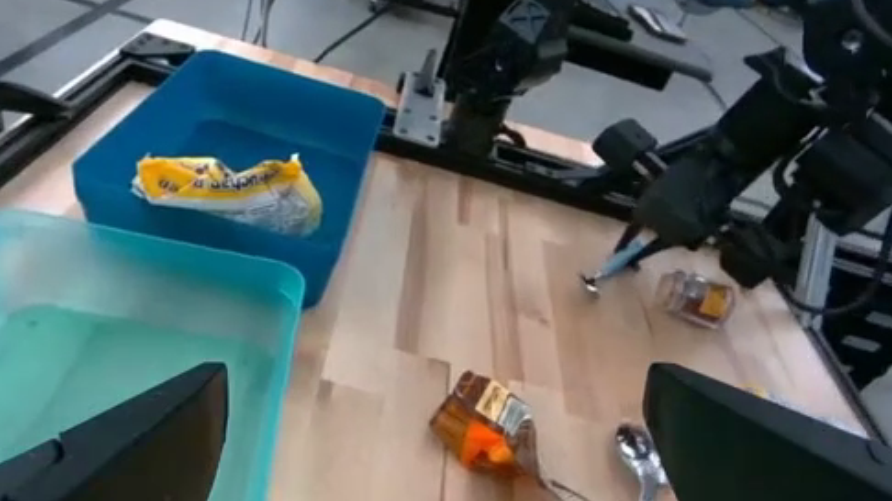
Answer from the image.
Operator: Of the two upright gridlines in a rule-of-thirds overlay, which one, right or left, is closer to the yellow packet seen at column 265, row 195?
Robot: left
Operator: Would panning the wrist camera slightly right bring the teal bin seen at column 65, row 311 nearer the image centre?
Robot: no
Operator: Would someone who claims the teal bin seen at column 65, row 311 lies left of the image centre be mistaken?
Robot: no
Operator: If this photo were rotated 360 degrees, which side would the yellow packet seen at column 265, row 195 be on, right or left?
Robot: left
